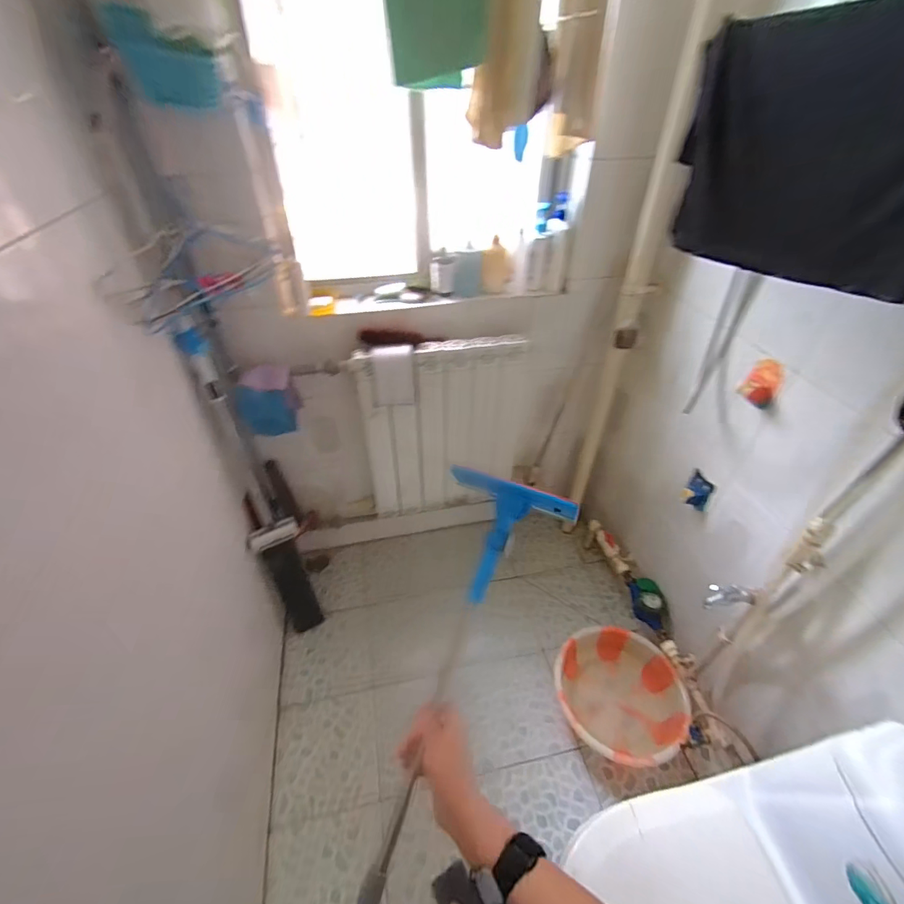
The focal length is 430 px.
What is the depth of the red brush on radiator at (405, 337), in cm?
121.9
